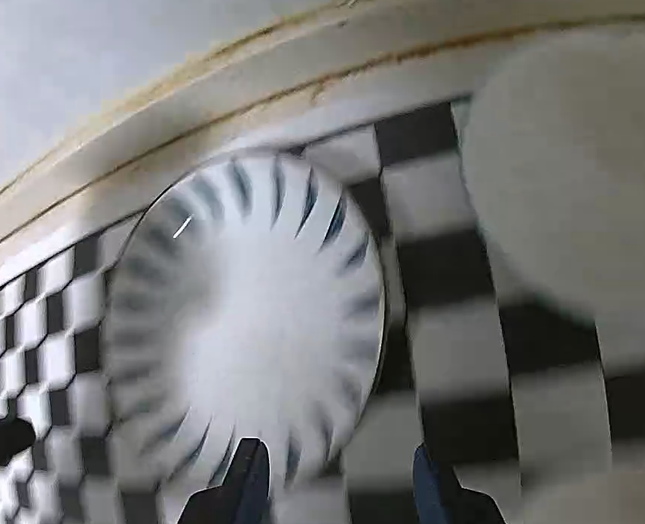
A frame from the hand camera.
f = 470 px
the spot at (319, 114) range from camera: 0.261 meters
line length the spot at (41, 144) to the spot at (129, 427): 0.219 meters
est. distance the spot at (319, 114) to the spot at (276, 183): 0.051 meters
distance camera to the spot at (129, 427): 0.242 meters
